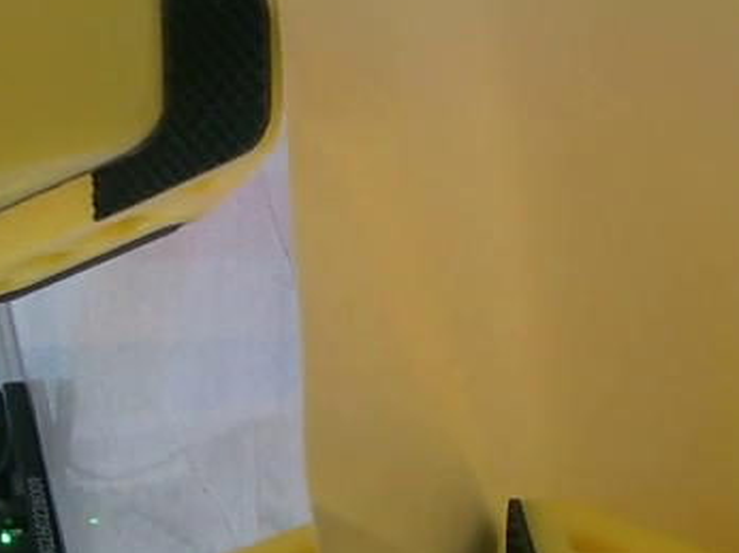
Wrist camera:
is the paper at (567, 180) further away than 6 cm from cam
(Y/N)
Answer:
Y
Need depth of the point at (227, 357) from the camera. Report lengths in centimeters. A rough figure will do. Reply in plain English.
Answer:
The camera is separated from the point at (227, 357) by 20 cm.
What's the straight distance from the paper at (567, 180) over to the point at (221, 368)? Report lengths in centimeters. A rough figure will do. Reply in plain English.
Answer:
The actual distance between the paper at (567, 180) and the point at (221, 368) is close to 13 cm.
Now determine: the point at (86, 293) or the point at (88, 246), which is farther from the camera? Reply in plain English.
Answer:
Comparing how far the point at (86, 293) and the point at (88, 246) are from the camera, the farther is the point at (86, 293).
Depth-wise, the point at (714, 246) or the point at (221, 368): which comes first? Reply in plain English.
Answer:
In the depth comparison of the point at (714, 246) and the point at (221, 368), the closer one is the point at (714, 246).
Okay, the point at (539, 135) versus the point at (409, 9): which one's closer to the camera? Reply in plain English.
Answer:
Of the two, the point at (539, 135) and the point at (409, 9), the one nearest the camera is the point at (539, 135).
